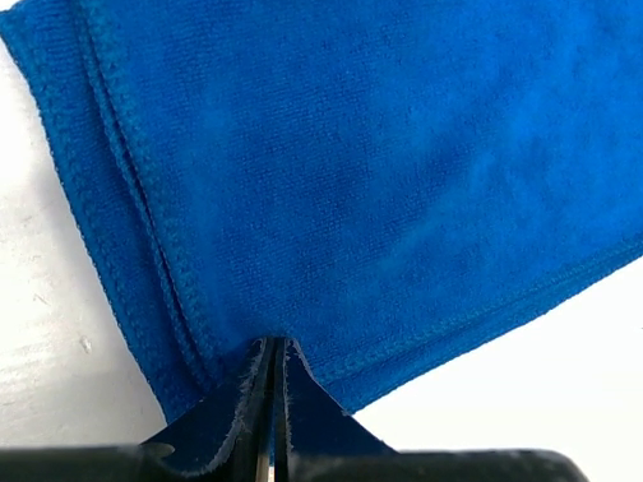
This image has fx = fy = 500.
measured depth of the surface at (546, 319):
20.3 cm
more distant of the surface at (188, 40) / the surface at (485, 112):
the surface at (485, 112)
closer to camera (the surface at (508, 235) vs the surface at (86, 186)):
the surface at (86, 186)
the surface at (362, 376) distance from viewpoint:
16.1 cm
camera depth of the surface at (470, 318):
17.7 cm
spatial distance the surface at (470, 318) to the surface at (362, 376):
4.6 cm
